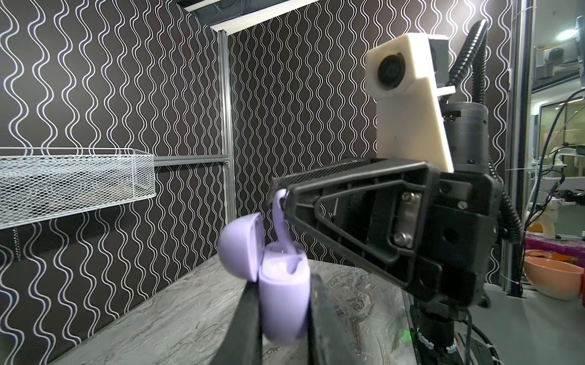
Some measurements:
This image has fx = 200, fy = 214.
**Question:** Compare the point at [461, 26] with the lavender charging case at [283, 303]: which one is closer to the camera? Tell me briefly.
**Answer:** Going with the lavender charging case at [283, 303].

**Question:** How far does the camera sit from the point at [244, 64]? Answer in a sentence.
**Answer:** The camera is 944 mm from the point at [244, 64].

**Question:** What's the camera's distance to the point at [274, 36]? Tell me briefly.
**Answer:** Approximately 864 mm.

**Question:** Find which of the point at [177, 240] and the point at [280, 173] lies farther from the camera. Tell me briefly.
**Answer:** Looks like the point at [280, 173].

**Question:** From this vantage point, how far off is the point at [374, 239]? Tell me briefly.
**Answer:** Depth: 117 mm.

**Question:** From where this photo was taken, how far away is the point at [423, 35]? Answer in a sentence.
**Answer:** Its depth is about 116 mm.

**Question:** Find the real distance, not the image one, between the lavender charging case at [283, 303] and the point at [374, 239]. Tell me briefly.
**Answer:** roughly 68 mm

